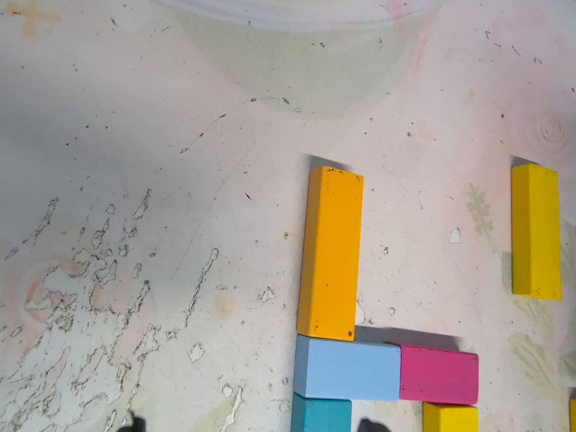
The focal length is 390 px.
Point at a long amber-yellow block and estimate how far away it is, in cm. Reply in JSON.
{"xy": [334, 213], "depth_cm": 21.9}
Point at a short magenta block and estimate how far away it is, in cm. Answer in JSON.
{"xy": [437, 372], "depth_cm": 23.0}
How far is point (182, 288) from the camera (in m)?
0.201
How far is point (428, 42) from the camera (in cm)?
28.2
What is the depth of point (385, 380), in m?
0.217
